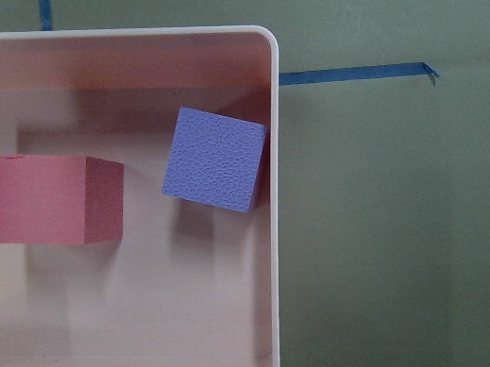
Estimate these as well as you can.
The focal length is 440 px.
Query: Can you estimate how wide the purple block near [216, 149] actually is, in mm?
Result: 61 mm
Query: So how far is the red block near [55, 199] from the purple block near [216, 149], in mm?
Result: 115 mm
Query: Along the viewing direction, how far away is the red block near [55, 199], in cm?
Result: 29.6 cm
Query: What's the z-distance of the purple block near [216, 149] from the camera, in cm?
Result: 29.6 cm
